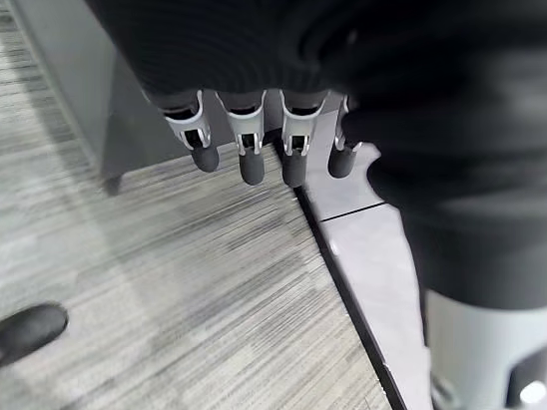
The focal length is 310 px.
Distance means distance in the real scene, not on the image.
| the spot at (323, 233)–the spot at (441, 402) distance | 73.7 centimetres. |
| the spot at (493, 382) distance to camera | 6.3 centimetres. |
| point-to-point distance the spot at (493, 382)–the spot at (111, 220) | 59.2 centimetres. |
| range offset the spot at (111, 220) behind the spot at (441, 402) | 47.8 centimetres. |
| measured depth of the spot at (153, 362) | 55.3 centimetres. |
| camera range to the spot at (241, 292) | 67.9 centimetres. |
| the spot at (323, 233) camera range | 80.7 centimetres. |
